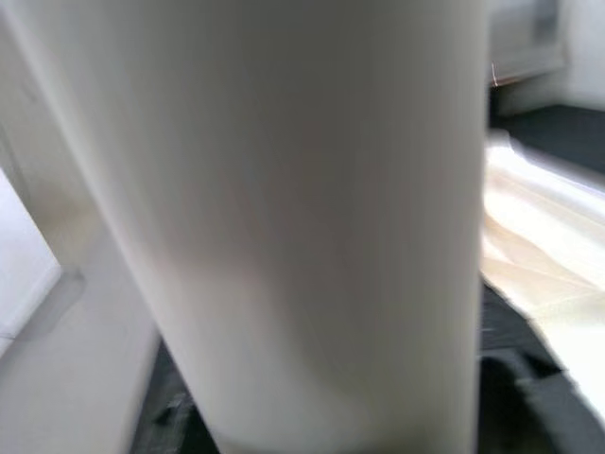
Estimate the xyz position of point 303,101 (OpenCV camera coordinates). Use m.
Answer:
(0.000, -0.014, 0.044)

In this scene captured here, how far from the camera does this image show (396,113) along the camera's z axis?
0.046 meters

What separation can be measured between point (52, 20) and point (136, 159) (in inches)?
0.66

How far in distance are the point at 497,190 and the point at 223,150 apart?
15.11 inches

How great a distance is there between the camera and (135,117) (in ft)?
0.147

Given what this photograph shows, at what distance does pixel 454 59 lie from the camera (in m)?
0.048

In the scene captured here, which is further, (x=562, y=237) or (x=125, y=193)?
(x=562, y=237)

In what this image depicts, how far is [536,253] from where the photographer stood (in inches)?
12.50

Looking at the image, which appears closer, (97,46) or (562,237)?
(97,46)

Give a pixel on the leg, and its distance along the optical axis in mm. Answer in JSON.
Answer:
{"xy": [312, 218], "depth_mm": 48}

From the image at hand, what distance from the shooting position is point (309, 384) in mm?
60

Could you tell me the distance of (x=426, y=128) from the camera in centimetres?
4.8

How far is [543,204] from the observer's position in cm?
32.7

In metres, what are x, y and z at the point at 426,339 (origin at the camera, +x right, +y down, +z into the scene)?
(0.020, 0.018, 0.060)

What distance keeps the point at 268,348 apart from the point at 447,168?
36 mm

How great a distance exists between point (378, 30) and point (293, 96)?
1.2cm

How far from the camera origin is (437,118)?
0.049 meters
